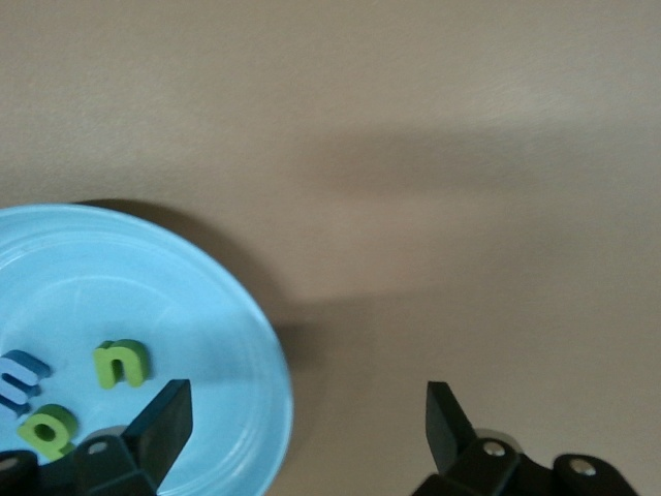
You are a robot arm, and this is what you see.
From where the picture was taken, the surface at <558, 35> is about 0.191 m away.
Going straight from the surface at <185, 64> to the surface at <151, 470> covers 0.167 m.
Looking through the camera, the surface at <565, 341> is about 0.233 m away.
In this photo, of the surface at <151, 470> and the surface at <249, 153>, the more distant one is the surface at <249, 153>.
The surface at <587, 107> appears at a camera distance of 0.201 m.
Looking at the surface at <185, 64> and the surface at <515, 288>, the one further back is the surface at <515, 288>.
